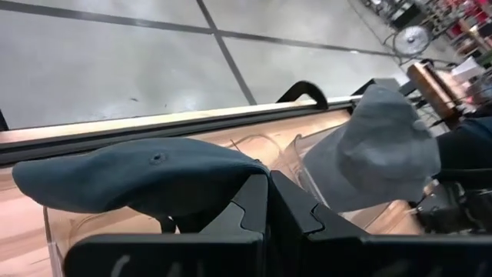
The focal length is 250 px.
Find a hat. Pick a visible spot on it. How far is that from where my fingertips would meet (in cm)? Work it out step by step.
Where the fingertips would meet: at (270, 184), depth ≈ 11.0 cm
Hat: at (373, 162), depth ≈ 38.5 cm
Ahead = object depth - fingertip depth = 38.5 - 11.0 = 27.5 cm
Right of the fingertips ≈ 18.5 cm
Down from the fingertips ≈ 1.5 cm
Straight-line distance = √(ahead² + right² + down²) = √(27.5² + 18.5² + 1.5²) = 33.2 cm
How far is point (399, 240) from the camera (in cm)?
3.5
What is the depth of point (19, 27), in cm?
125.1
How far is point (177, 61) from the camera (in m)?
1.680
